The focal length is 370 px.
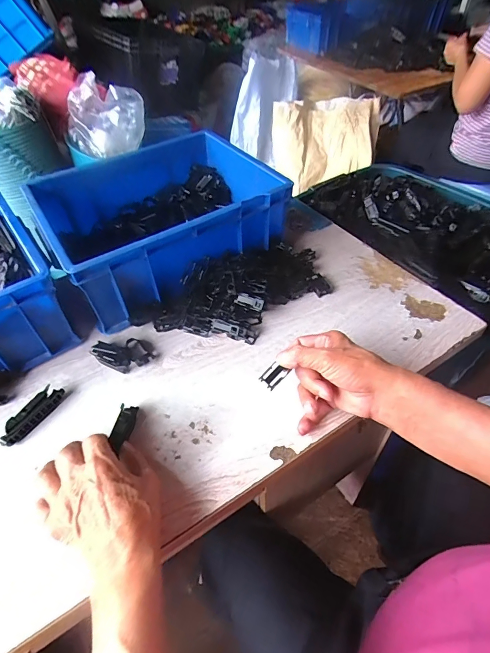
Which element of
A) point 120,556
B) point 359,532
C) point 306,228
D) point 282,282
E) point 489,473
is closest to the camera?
point 120,556

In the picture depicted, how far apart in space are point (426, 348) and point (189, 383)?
0.31 meters

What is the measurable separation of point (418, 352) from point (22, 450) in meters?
0.49

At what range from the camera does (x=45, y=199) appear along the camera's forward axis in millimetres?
606

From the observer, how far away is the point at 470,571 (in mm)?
321

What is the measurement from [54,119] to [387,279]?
1.53m

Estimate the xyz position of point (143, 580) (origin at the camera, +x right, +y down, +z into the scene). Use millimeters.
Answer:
(-81, 201, 296)

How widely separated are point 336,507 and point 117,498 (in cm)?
92.4

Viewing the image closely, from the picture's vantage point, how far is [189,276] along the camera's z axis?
1.807ft

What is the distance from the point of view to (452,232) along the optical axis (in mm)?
713

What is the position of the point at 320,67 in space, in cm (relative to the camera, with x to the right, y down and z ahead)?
(39.8, -137.0, 198.2)

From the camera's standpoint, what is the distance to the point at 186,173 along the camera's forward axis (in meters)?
0.71

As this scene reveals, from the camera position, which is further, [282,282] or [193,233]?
[282,282]

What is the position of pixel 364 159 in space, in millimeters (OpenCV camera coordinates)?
(541, -756, 1694)

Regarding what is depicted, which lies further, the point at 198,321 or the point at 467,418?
the point at 198,321

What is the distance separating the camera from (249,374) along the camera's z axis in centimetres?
47.9

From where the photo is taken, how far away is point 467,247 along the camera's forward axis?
0.69 metres

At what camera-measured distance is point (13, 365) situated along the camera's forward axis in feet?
1.58

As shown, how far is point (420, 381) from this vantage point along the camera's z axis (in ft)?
1.19

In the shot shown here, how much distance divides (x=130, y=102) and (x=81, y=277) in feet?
4.37

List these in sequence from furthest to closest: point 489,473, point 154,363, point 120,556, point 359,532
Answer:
1. point 359,532
2. point 154,363
3. point 489,473
4. point 120,556

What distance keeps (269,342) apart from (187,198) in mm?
341

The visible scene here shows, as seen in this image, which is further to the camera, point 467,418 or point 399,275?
point 399,275
